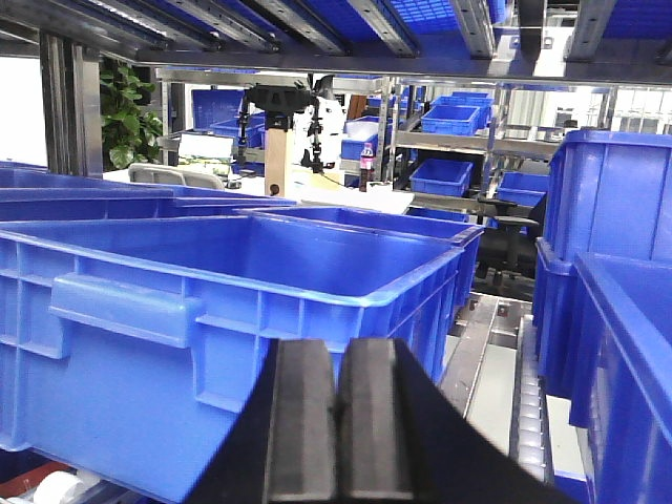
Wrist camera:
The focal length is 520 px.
Could you estimate how far the surface at 371,71 is from the camera?
A) 174.1 cm B) 103.7 cm
B) 103.7 cm
Estimate the real-world distance between the surface at 371,71 and the surface at 132,35.
A) 245.7 cm B) 54.2 cm C) 115.4 cm D) 523.2 cm
B) 54.2 cm
How far is the surface at 533,63 from me, looking through this camera?
A) 61.0 cm B) 25.2 cm C) 39.2 cm D) 94.9 cm
D) 94.9 cm
Depth comparison between the surface at 82,424 and the surface at 281,350: which is farther?
A) the surface at 281,350 B) the surface at 82,424
B) the surface at 82,424
Is the surface at 528,29 nearer the camera than the surface at 439,331, or is it the reverse?
A) the surface at 439,331 B) the surface at 528,29
A) the surface at 439,331
